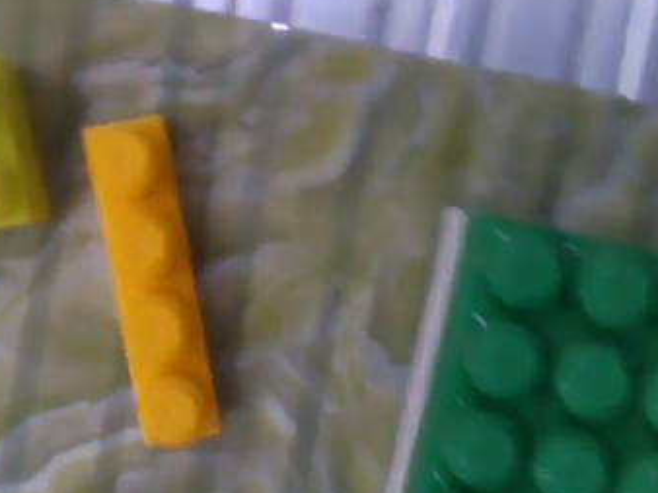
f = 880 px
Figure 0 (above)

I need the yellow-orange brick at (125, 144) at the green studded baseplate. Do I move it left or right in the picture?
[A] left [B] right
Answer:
[B]
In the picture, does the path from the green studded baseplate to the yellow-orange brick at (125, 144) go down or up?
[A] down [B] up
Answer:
[B]
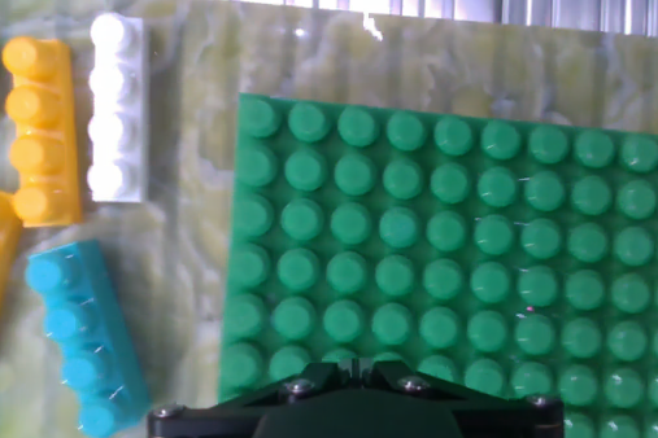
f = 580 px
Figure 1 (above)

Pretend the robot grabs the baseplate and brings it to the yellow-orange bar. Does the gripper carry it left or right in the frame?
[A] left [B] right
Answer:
[A]
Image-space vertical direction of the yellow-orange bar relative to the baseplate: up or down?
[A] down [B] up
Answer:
[B]
